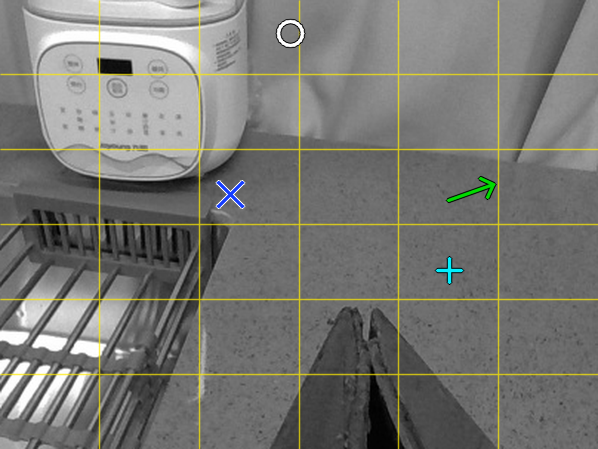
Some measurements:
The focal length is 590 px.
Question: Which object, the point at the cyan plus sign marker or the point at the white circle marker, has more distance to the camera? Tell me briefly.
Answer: The point at the white circle marker, I'd say.

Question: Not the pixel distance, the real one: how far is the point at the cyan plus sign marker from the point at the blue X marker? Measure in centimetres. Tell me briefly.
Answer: That's roughly 22.8 centimeters.

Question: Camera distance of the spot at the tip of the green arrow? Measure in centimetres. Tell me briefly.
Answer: 65.3 centimeters or so.

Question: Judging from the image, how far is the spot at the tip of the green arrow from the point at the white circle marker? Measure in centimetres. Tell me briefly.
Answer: roughly 28.8 centimeters

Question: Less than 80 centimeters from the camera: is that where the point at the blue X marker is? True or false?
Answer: True.

